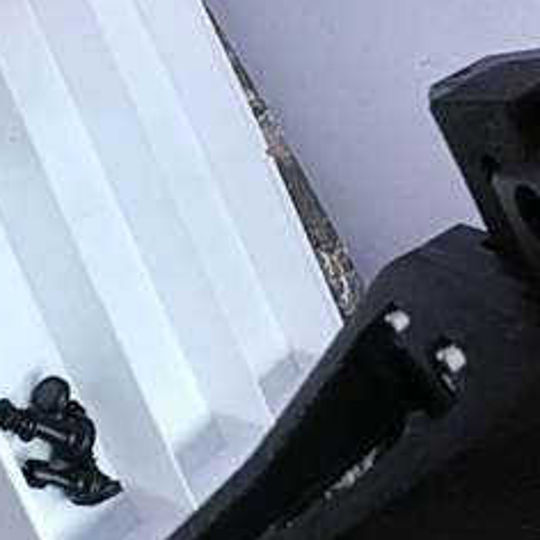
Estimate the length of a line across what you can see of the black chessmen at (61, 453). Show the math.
Actual size ~ 4.6 cm
Edges: (32, 394), (85, 503)
Size in the image = sqrt((85 - 32)**2 + (503 - 394)**2) = 121 px
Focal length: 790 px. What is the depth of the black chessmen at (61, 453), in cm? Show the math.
Depth = focal length * actual size / size in the image = 790 * 4.6 / 121 = 30.0 cm
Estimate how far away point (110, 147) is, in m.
0.366
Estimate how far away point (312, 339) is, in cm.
46.0
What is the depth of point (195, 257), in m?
0.369
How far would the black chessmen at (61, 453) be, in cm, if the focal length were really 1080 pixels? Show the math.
Depth = focal length * actual size / size in the image = 1080 * 4.6 / 121 = 41.1 cm
